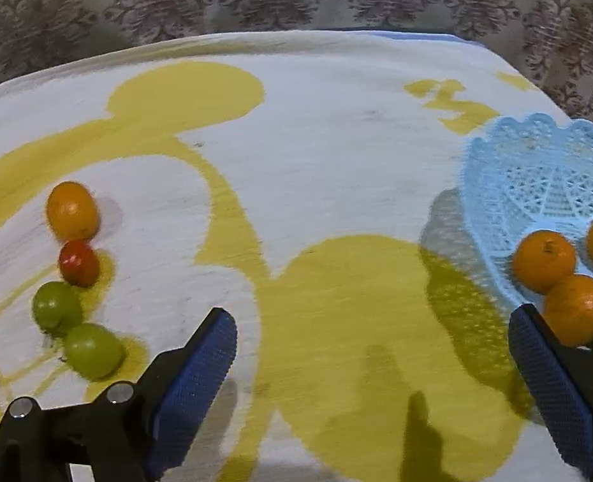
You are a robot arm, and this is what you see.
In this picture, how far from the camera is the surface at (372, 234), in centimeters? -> approx. 24.0 centimeters
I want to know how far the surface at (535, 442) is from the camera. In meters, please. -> approx. 0.152 meters
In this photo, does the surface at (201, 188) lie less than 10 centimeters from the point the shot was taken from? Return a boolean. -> false
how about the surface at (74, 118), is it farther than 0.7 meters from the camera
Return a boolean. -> false
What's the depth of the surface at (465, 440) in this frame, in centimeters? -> approx. 16.0 centimeters
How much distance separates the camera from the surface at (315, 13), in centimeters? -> approx. 46.0 centimeters
